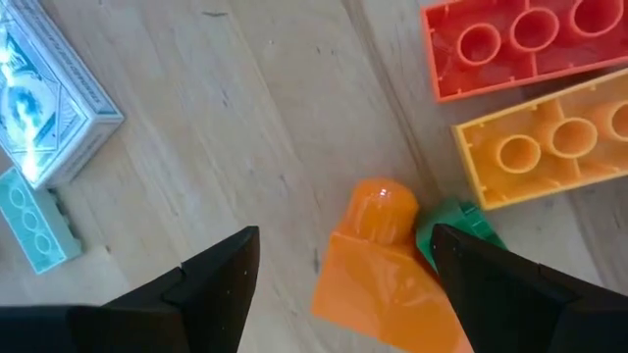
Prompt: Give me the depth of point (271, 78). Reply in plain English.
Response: From the viewpoint of this photo, point (271, 78) is 5.2 in away.

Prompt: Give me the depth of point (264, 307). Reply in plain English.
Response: From the viewpoint of this photo, point (264, 307) is 6.3 in away.

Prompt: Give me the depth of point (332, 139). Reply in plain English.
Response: From the viewpoint of this photo, point (332, 139) is 5.2 in away.

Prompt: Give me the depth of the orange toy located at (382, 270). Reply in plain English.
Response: From the viewpoint of this photo, the orange toy located at (382, 270) is 4.2 in away.

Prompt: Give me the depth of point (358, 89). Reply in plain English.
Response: From the viewpoint of this photo, point (358, 89) is 4.9 in away.

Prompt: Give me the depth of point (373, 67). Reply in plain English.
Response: From the viewpoint of this photo, point (373, 67) is 4.8 in away.

